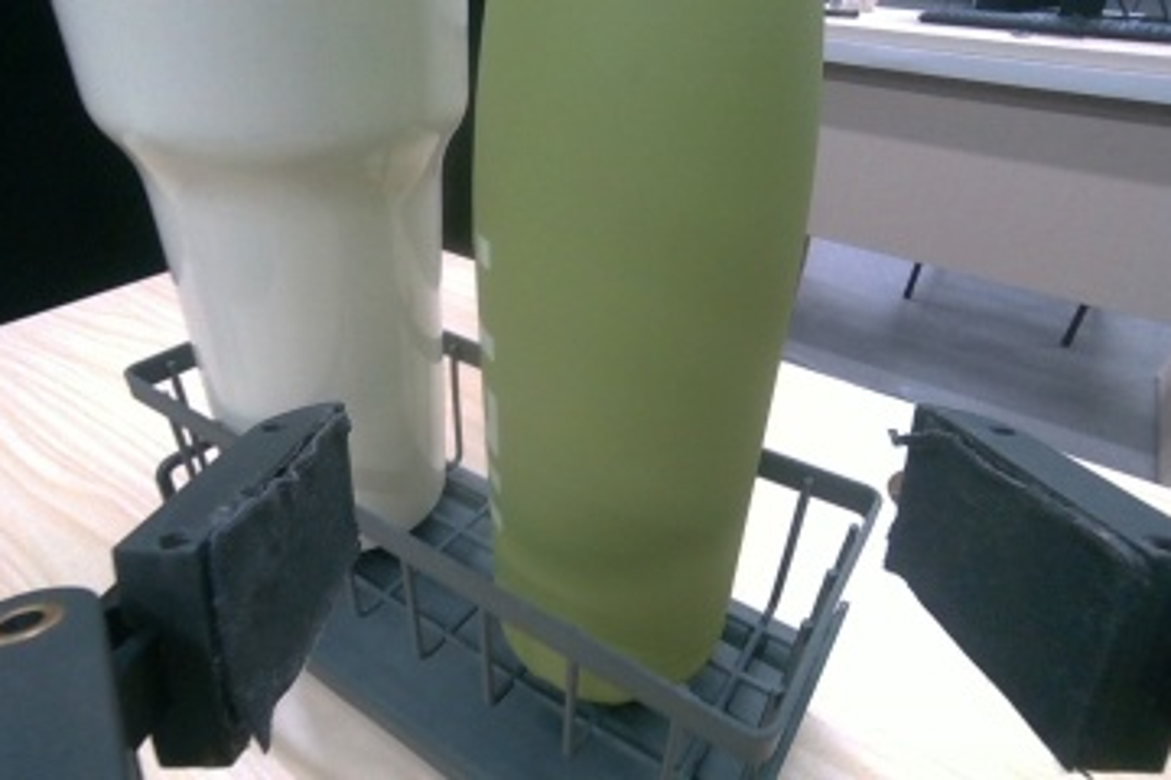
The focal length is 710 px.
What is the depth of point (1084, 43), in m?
1.311
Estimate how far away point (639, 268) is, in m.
0.125
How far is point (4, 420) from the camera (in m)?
0.385
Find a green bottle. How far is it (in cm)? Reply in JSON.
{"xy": [648, 95], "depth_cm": 11.1}
